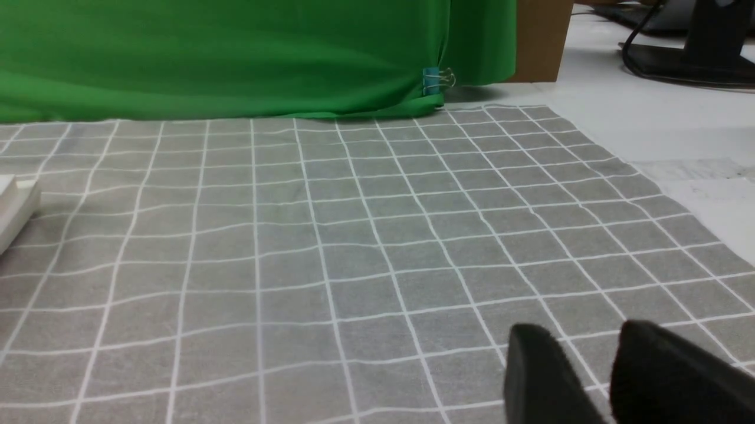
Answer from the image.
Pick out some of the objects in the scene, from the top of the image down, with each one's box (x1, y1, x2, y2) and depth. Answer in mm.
- green cloth: [0, 0, 515, 122], 549 mm
- black monitor stand: [625, 0, 755, 85], 746 mm
- brown cardboard box: [505, 0, 574, 82], 685 mm
- blue clip: [422, 67, 441, 96], 605 mm
- gray grid cloth: [0, 105, 755, 424], 368 mm
- white plastic object: [0, 174, 41, 254], 387 mm

